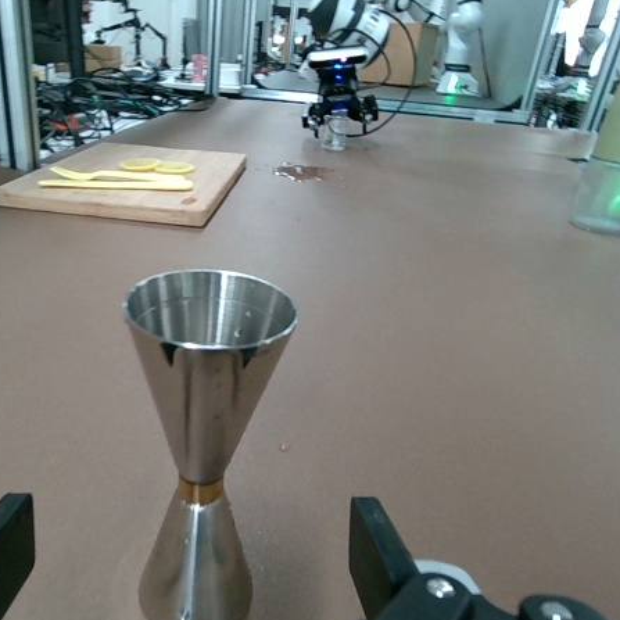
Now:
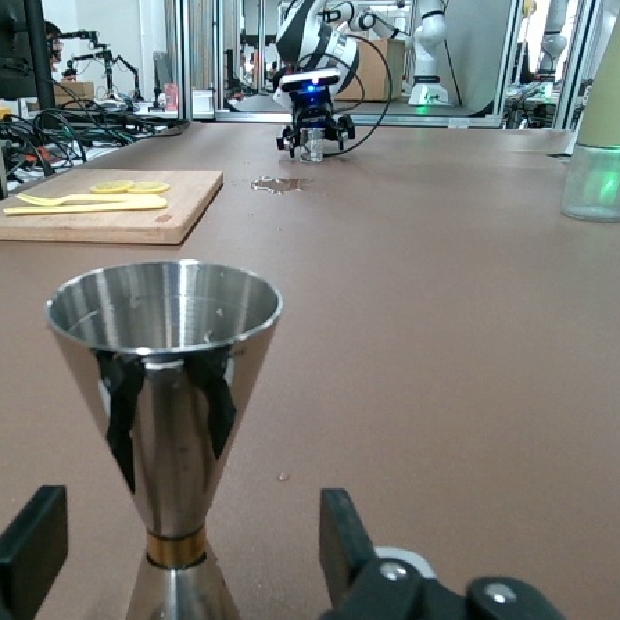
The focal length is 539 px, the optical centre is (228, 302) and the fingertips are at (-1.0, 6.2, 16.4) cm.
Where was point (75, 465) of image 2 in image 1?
[108, 424]
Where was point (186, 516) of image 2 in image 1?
[211, 468]
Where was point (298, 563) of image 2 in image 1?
[292, 518]
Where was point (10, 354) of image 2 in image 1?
[47, 321]
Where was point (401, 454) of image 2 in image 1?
[389, 438]
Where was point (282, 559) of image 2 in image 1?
[278, 513]
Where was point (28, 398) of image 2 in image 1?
[64, 363]
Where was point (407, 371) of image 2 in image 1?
[404, 364]
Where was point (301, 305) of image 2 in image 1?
[312, 295]
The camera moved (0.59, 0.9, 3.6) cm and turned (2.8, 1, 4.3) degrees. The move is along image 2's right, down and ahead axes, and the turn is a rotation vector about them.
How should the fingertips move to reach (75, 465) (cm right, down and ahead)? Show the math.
In image 1: (108, 424)
Lens distortion: small
Without the rotation = (108, 424) rotated by (-2.8, -1, -4.3) degrees = (107, 462)
Parallax in x = 107 - 75 = 32 px
Pixels from centre = 107 - 228 = -121 px
Depth = (focal length · move right - pixels from centre · move ahead) / parallax = (539 · 0.59 - (-121) · 3.6) / 32 = (318.01 - (-435.6)) / 32 = 753.61 / 32 = 23.6 cm
Right of the camera = (x - centre x) · depth / focal length = (75 - 228) · 23.6 / 539 = -6.7 cm
Down from the camera = (y - centre y) · depth / focal length = (465 - 302) · 23.6 / 539 = 7.1 cm
Offset = (right, down, depth) - fingertips = (-6.7, 7.1, 23.6) - (-1.0, 6.2, 16.4) = (-5.7, 0.9, 7.2) cm
Between the fingers? no
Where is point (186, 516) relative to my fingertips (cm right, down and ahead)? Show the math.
In image 1: (211, 468)
Lens distortion: small
Without the rotation = (211, 468) rotated by (-2.8, -1, -4.3) degrees = (215, 499)
Parallax in x = 215 - 186 = 29 px
Pixels from centre = 215 - 228 = -13 px
Depth = (focal length · move right - pixels from centre · move ahead) / parallax = (539 · 0.59 - (-13) · 3.6) / 29 = (318.01 - (-46.8)) / 29 = 364.81 / 29 = 12.6 cm
Right of the camera = (x - centre x) · depth / focal length = (186 - 228) · 12.6 / 539 = -1.0 cm
Down from the camera = (y - centre y) · depth / focal length = (516 - 302) · 12.6 / 539 = 5.0 cm
Offset = (right, down, depth) - fingertips = (-1.0, 5.0, 12.6) - (-1.0, 6.2, 16.4) = (0.0, -1.2, -3.8) cm
Between the fingers? maybe
